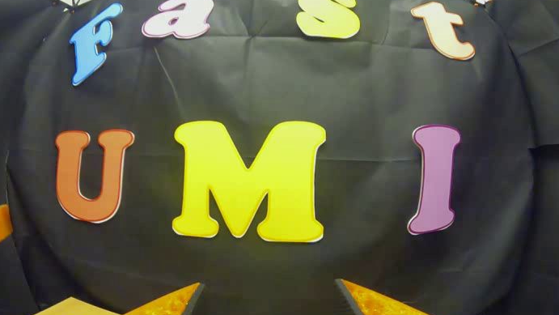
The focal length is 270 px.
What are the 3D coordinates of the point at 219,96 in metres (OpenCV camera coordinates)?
(-0.145, -0.170, 0.609)

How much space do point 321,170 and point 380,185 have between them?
149 millimetres

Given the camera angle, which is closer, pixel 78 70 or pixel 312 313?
pixel 312 313

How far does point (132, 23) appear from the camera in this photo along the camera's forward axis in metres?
0.62

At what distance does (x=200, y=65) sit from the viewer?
0.62 meters

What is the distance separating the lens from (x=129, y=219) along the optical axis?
0.56m

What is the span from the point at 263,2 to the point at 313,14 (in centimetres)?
15.7

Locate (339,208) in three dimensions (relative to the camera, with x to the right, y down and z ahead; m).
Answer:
(0.137, 0.130, 0.568)

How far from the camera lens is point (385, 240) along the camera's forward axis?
55.8 centimetres

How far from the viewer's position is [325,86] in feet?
2.01

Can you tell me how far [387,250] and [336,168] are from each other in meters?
0.27

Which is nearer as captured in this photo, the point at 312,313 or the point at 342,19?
the point at 312,313

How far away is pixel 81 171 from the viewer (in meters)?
0.58

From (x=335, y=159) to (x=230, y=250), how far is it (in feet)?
1.11

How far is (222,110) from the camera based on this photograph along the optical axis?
605 mm

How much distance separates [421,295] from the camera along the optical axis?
53.9 cm

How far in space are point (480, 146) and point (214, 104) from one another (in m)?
0.73

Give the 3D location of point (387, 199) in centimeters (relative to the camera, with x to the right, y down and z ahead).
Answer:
(25.7, 11.0, 57.0)

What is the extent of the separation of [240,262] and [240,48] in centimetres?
61.4

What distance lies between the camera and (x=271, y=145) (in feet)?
1.92
